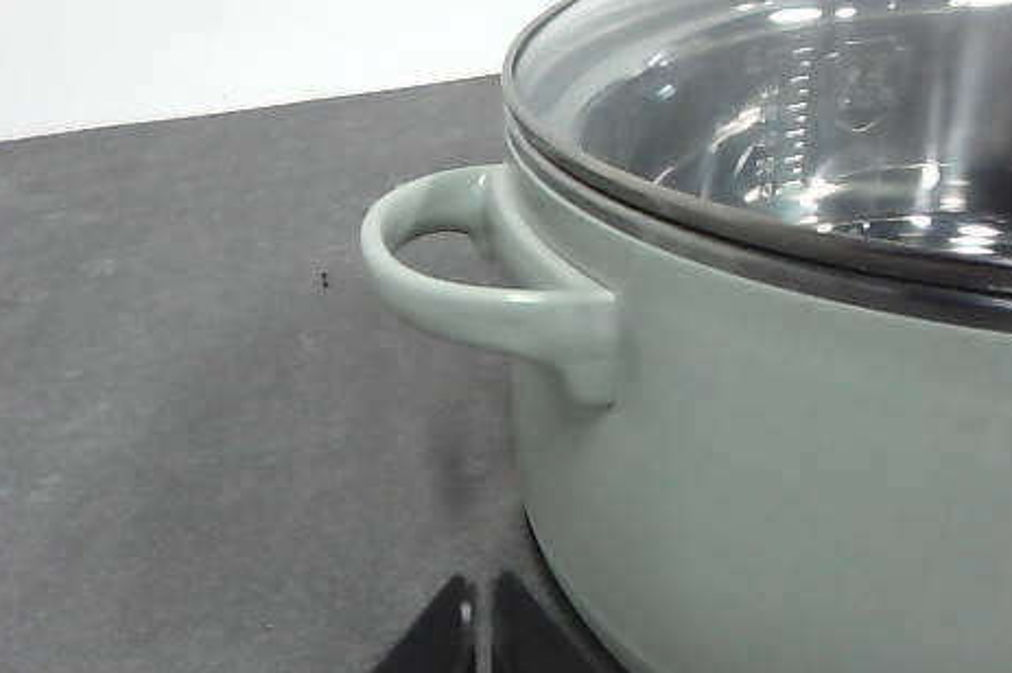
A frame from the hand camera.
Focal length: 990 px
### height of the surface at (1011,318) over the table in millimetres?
140 millimeters

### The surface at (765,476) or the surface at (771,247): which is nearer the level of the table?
the surface at (765,476)

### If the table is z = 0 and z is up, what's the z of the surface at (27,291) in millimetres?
0 millimeters

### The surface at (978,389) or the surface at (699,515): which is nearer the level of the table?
the surface at (699,515)

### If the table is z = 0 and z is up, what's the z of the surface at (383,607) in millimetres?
0 millimeters

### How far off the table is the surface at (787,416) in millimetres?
115 millimeters

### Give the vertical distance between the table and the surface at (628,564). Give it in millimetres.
59 millimeters

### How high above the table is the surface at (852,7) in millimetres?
127 millimeters

